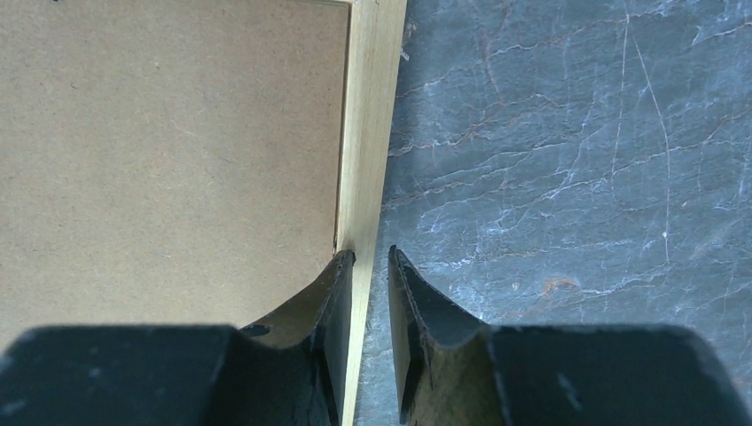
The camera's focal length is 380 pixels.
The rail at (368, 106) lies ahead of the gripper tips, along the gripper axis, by 2.6 centimetres.
